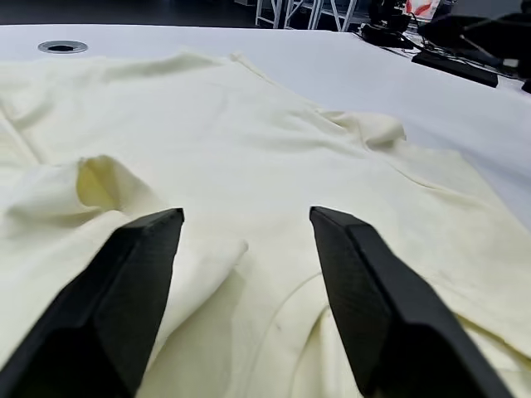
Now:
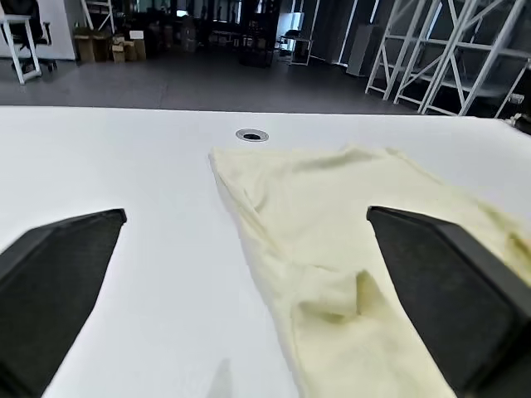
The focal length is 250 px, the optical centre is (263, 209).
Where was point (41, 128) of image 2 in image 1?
out of view
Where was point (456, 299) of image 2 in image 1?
on the gripper
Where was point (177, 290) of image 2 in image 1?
out of view
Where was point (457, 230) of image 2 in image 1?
on the gripper
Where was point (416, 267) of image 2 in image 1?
on the gripper
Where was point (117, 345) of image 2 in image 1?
out of view
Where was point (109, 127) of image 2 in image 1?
out of view
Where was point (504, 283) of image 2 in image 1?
on the gripper
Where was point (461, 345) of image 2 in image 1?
on the gripper
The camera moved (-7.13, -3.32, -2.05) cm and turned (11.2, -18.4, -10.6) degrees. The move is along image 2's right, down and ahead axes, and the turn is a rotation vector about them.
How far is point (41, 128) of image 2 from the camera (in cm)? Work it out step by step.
Match in image 1: out of view, so can't triangulate
Estimated depth ≈ 38.5 cm
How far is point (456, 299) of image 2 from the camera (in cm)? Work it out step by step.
Match in image 1: it moves with the camera, so can't triangulate
Estimated depth ≈ 6.0 cm
